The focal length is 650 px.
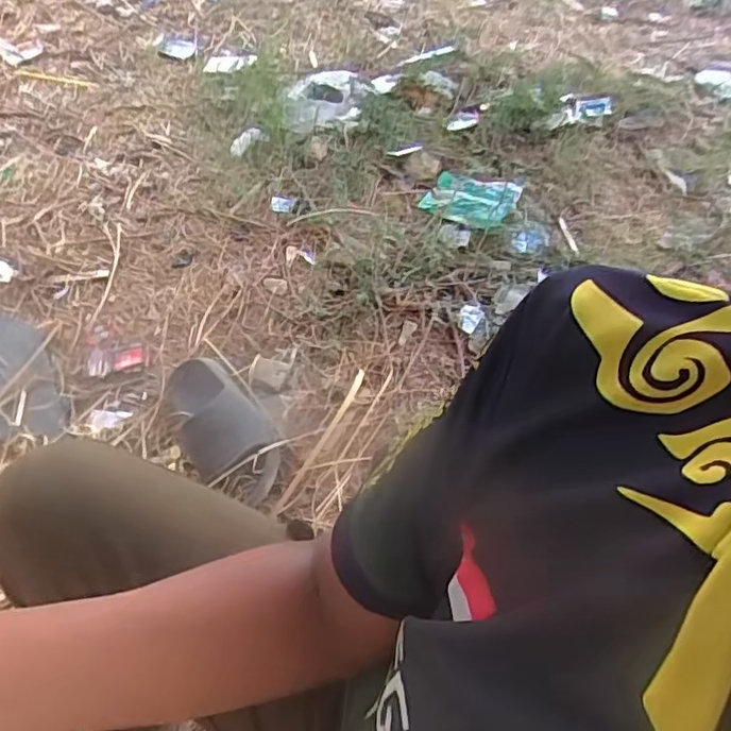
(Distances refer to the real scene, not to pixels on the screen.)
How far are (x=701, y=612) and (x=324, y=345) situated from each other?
0.897 m

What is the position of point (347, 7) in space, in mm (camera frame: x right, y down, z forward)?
(-46, -929, 1678)

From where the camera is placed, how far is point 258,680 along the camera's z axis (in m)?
0.375

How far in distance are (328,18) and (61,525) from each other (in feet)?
5.112

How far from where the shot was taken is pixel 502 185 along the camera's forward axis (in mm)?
1227

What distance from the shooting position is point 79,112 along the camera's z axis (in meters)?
1.492

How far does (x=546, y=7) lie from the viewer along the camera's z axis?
1667mm

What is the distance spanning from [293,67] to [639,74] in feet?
2.562

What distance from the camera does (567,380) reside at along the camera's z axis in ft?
0.817

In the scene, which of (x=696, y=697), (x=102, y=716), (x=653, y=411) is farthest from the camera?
(x=102, y=716)

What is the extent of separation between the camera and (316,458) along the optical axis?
962mm

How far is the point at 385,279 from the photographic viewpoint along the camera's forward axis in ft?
3.640

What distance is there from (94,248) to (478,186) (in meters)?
0.750

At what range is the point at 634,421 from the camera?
0.770 ft

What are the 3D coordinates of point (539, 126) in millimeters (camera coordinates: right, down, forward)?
(357, -490, 1327)

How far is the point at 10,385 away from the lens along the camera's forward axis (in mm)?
1076

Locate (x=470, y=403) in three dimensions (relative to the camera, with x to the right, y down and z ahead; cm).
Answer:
(4.6, 1.7, 28.5)

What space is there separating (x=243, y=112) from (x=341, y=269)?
55.2 cm

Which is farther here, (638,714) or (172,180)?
(172,180)

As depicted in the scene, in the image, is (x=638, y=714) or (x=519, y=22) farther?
(x=519, y=22)

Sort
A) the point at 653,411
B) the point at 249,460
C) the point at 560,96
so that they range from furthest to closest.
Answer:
the point at 560,96, the point at 249,460, the point at 653,411

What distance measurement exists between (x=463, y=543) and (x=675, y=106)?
1.378 m
